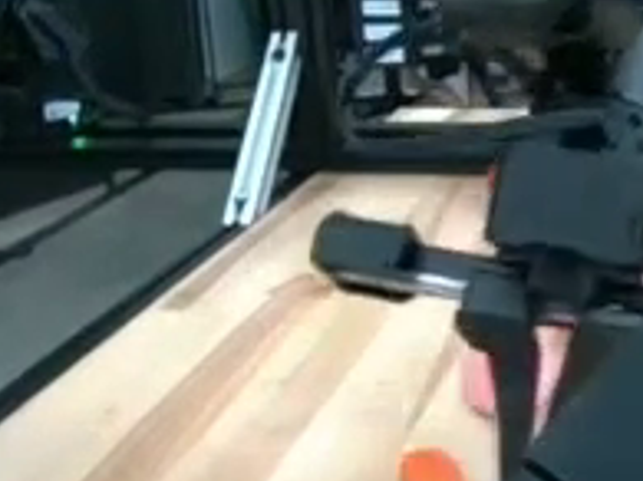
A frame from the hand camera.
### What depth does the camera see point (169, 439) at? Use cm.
49.3 centimeters

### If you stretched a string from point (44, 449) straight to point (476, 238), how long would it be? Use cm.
28.4 centimeters

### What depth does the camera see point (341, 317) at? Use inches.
23.1 inches

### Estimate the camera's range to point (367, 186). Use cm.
78.1 centimeters

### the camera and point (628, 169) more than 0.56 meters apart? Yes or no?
no

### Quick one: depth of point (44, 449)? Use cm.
50.1 centimeters

